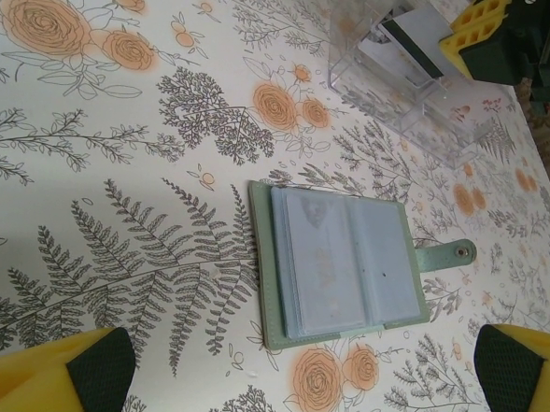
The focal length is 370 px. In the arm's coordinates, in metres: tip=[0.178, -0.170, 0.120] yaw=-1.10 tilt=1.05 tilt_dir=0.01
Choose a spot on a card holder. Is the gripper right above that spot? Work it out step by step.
Card holder: at (345, 265)
Going straight down, the gripper lands at: (161, 361)
Offset right in the picture ≈ 0.115 m
Offset up in the picture ≈ 0.064 m
Picture right, in the arm's axes = (cos(yaw), sin(yaw)) = (cos(-1.10), sin(-1.10)) = (0.454, -0.891)
Picture up, in the arm's axes = (-sin(yaw), cos(yaw)) = (0.891, 0.454)
Move = offset right × picture right + offset up × picture up = 0.115 × (0.454, -0.891) + 0.064 × (0.891, 0.454) = (0.109, -0.073) m
New position = tip + move = (0.178, -0.170) + (0.109, -0.073) = (0.287, -0.243) m
Length of the move = √(0.109² + (-0.073)²) = 0.131 m
Lined up (within 0.02 m)? 0.131 ≥ 0.02, so no
